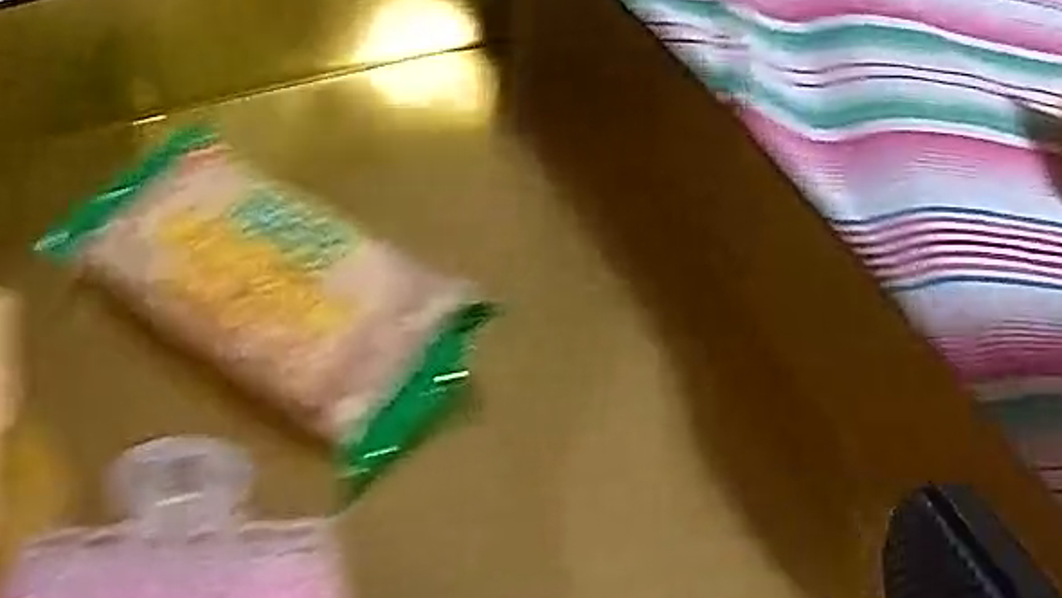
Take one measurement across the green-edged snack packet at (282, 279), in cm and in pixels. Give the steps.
True size: about 5.3 cm
Endpoints: (213, 371), (337, 207)
Size in the image = sqrt((337 - 213)^2 + (371 - 207)^2) = 206 px
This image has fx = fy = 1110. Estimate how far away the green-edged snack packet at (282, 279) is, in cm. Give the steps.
Distance = focal length * true size / size in the image = 1110 * 5.3 / 206 = 28.6 cm
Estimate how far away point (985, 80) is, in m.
0.391
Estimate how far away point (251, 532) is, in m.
0.201
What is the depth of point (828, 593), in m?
0.234
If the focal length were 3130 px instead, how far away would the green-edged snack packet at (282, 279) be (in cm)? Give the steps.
Distance = focal length * true size / size in the image = 3130 * 5.3 / 206 = 80.5 cm
